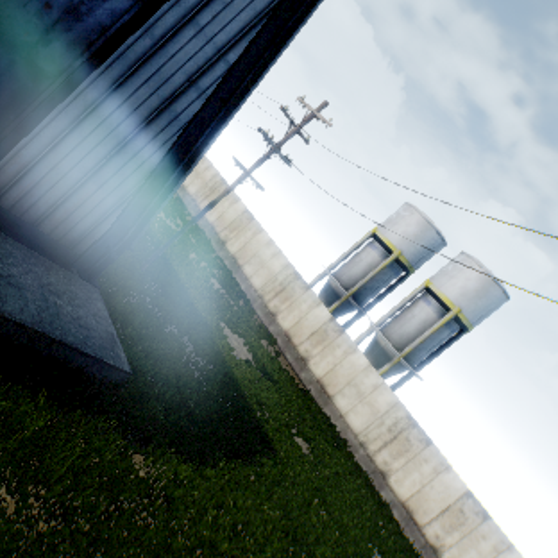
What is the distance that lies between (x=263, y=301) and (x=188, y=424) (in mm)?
21915

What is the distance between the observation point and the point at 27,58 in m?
10.8

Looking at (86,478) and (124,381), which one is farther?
(124,381)

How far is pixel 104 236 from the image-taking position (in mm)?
14893

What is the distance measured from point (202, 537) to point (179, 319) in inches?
395

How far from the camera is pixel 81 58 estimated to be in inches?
450

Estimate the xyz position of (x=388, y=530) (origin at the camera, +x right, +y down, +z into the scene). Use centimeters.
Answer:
(435, 1021, 2586)

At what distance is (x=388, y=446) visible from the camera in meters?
30.3

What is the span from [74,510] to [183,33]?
9.78 m

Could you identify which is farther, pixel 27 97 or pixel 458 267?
pixel 458 267

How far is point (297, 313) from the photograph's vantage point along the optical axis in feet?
116

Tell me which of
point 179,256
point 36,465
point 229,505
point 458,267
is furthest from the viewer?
point 458,267

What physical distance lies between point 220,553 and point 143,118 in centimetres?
986

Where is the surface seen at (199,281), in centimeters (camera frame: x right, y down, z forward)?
(-419, 3, 2925)

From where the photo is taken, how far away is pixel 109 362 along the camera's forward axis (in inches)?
523

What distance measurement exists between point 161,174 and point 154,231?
14715 millimetres

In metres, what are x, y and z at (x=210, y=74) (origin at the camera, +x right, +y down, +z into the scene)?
(-1.70, -5.00, 13.31)

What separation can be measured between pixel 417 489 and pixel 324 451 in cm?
553

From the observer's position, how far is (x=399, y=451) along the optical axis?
2996cm

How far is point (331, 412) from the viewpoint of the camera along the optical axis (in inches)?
1267

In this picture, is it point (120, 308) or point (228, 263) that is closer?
point (120, 308)

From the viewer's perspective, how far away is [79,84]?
458 inches

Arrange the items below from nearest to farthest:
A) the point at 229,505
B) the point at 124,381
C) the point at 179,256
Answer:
the point at 124,381
the point at 229,505
the point at 179,256
